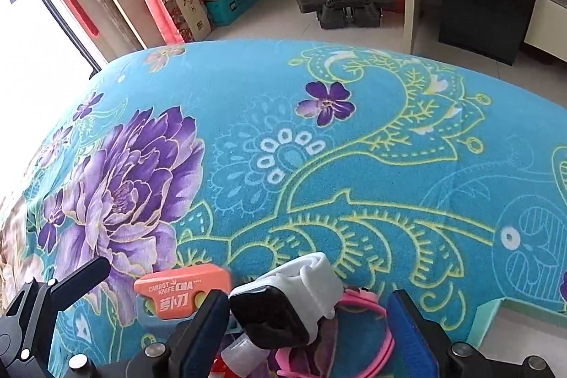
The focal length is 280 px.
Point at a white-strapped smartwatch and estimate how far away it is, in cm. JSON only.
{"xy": [278, 308], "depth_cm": 11.0}
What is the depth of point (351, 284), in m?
0.15
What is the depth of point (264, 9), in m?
1.13
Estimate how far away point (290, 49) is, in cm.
23.1
